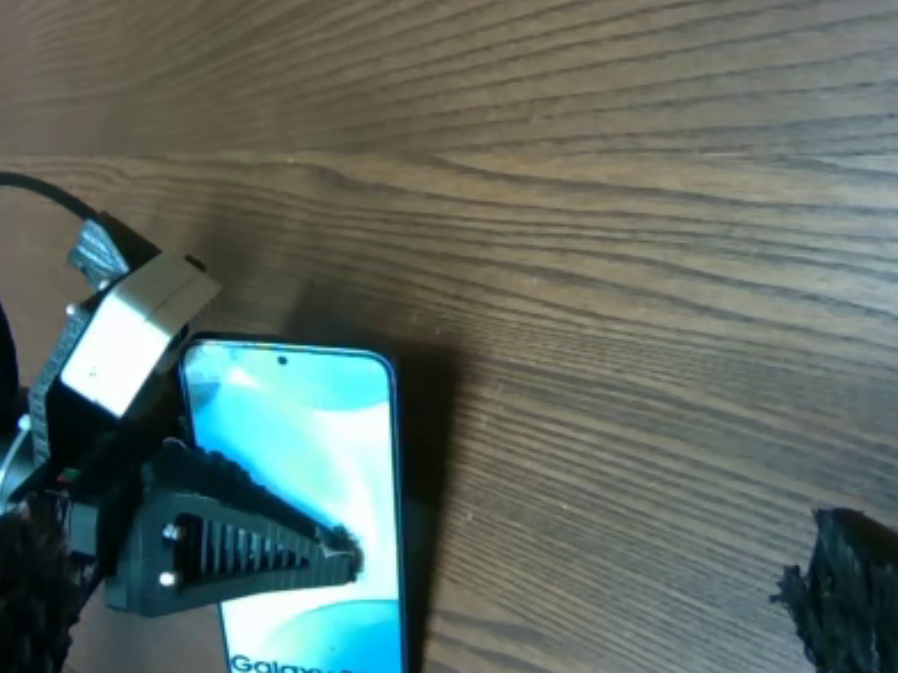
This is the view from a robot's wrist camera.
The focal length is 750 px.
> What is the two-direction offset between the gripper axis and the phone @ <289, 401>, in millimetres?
Left 57mm, down 74mm
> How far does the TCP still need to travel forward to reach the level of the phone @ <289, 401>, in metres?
Around 0.14m
